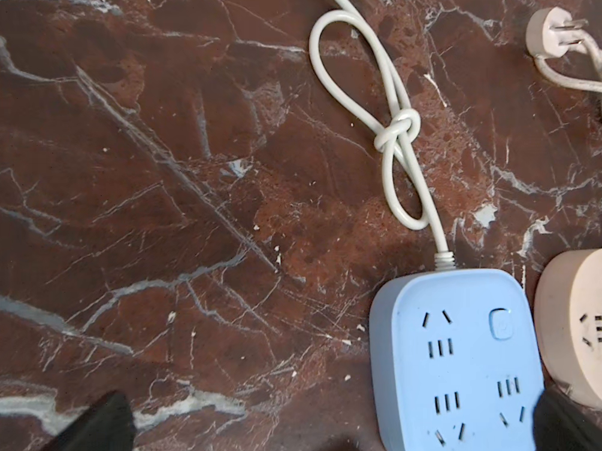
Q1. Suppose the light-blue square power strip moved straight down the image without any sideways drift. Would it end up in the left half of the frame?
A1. no

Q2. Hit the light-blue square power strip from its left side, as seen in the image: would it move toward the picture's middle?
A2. no

